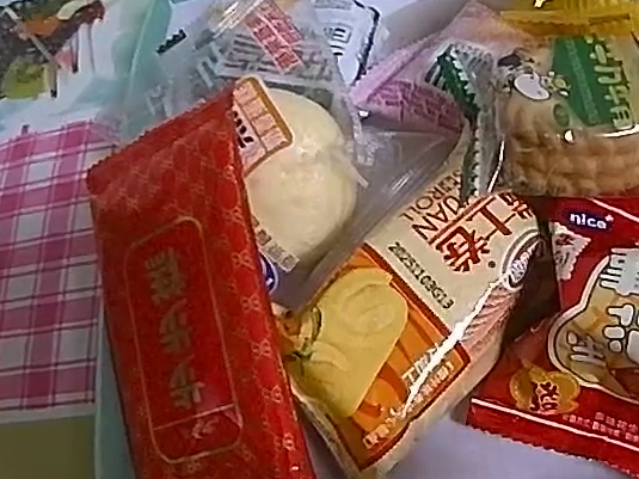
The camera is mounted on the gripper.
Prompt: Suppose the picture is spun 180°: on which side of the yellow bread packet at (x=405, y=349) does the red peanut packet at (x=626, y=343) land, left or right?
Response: left

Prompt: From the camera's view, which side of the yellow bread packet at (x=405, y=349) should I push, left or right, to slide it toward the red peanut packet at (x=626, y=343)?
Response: left

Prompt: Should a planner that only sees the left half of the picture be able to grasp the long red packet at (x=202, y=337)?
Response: yes

